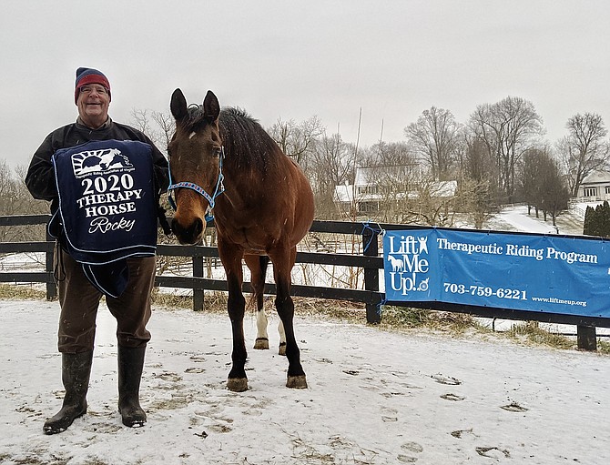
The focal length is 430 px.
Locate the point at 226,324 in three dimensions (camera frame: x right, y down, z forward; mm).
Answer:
(-1009, 1179, 5559)

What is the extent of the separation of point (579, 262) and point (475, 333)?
1454 mm

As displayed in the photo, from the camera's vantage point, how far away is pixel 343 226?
237 inches

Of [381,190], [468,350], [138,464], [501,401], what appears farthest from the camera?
[381,190]

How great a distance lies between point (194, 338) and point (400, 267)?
2.73m

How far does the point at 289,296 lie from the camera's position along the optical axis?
11.1ft

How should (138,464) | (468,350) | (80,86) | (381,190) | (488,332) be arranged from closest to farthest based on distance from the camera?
(138,464)
(80,86)
(468,350)
(488,332)
(381,190)

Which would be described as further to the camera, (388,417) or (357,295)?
(357,295)

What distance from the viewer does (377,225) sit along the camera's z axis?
19.4 feet

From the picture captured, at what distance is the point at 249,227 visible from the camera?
3230 mm

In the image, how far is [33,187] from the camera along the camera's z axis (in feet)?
7.50

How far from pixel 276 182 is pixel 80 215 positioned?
1.50m

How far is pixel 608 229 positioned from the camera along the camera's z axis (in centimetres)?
1820

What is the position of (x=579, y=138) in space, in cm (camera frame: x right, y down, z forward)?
(3210, -1097, 5072)

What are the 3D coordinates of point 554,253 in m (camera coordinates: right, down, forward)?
(2.93, 0.25, 5.09)

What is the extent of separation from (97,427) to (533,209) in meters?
44.0

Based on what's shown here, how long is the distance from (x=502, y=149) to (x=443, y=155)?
34.6 feet

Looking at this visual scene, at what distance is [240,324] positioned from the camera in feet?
11.0

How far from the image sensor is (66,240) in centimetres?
228

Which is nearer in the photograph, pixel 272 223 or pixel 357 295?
pixel 272 223

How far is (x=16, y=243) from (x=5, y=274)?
1.99 feet

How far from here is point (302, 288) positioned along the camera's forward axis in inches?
237

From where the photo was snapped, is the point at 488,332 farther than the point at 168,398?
Yes
